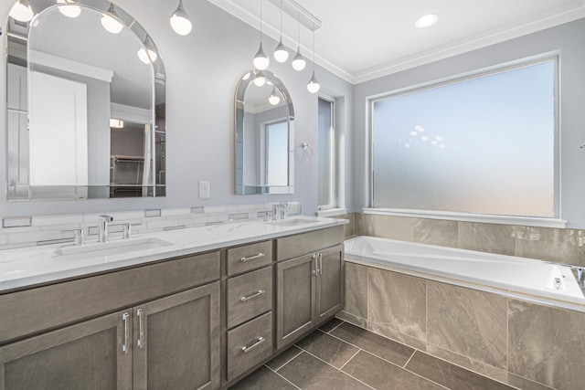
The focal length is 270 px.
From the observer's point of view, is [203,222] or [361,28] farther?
[361,28]

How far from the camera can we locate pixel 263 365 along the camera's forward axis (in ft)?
5.91

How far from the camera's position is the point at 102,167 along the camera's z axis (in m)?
1.51

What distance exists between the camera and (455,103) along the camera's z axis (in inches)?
114

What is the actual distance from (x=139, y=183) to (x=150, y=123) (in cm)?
38

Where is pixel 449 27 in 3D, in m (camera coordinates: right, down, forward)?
(1.45, -1.55, 2.48)

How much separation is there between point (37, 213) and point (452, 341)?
260cm

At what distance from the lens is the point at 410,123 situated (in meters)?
3.21

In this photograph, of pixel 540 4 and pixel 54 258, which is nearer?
pixel 54 258

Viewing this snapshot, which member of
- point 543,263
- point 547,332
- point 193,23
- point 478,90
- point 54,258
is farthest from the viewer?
point 478,90

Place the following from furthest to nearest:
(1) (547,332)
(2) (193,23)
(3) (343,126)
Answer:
(3) (343,126) > (2) (193,23) > (1) (547,332)

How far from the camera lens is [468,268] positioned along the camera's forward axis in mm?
2566

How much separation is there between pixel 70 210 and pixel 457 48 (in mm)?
3500

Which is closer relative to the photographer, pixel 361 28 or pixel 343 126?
pixel 361 28

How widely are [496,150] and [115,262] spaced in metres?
3.24

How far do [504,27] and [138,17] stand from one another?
9.90 feet

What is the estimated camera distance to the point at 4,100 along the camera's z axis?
1.23 m

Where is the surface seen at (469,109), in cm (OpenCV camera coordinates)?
(185, -90, 281)

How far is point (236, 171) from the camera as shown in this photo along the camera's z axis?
2.14 m

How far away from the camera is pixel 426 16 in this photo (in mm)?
2301

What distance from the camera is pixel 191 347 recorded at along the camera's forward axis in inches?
51.0

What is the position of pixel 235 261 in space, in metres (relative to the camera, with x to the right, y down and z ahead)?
(-0.32, 0.37, 1.49)

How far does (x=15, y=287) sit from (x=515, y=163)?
3.52m
